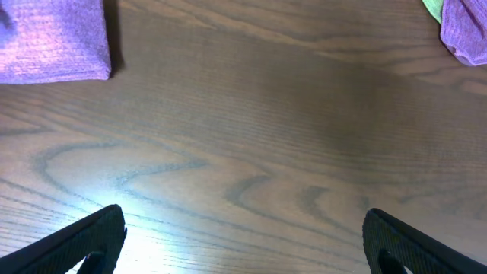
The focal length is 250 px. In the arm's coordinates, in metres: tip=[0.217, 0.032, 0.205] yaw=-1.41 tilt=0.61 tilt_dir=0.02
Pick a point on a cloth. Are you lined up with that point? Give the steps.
Cloth: at (53, 31)
Where the gripper would land if lowered straight down: (224, 194)
Offset right in the image ≈ -0.194 m
Offset up in the image ≈ 0.178 m
Image right, in the arm's axes = (cos(yaw), sin(yaw)) = (cos(-1.41), sin(-1.41)) = (0.160, -0.987)
Image up, in the arm's axes = (-sin(yaw), cos(yaw)) = (0.987, 0.160)
Move = offset right * image right + offset up * image up = -0.194 * (0.160, -0.987) + 0.178 * (0.987, 0.160) = (0.145, 0.220) m
New position = tip + move = (0.217, 0.032) + (0.145, 0.220) = (0.362, 0.252) m
Length of the move = sqrt(0.145^2 + 0.220^2) = 0.263 m
Lined up (within 0.02 m)? 0.263 >= 0.02, so no
